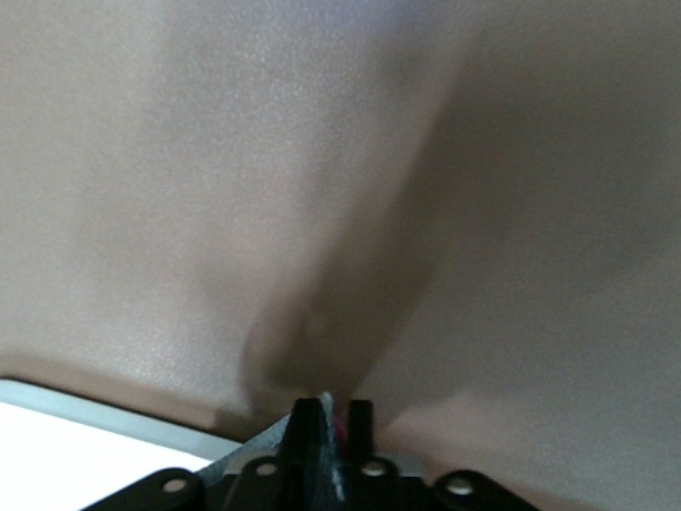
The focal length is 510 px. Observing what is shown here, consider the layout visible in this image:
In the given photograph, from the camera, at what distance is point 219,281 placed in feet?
0.49

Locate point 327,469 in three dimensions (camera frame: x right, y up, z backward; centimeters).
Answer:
(-0.3, -5.7, -13.9)

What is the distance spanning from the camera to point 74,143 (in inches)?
5.25

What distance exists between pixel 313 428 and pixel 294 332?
0.03 metres

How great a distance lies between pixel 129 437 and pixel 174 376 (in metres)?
0.03

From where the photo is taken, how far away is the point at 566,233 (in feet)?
0.43

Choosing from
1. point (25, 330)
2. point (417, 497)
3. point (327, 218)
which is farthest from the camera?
point (25, 330)

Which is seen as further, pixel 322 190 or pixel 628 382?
pixel 628 382

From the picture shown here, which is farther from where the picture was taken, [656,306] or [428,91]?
[656,306]

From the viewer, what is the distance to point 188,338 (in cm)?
16.1

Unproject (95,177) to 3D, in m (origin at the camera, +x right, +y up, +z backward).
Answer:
(-0.065, 0.021, -0.138)

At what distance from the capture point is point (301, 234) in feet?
0.46

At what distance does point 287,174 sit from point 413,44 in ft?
0.15

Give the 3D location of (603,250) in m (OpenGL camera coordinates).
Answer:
(0.071, 0.001, -0.134)

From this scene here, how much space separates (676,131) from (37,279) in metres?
0.18

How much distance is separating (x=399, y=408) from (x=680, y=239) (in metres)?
0.10

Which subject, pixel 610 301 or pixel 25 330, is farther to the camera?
pixel 25 330

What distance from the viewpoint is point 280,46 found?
4.61 inches

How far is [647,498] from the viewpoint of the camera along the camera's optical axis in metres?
0.18

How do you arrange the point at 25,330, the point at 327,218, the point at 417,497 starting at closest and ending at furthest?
the point at 417,497
the point at 327,218
the point at 25,330

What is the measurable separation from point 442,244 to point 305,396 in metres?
0.07

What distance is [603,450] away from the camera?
0.551ft

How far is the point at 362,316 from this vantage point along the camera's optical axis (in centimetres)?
15.1
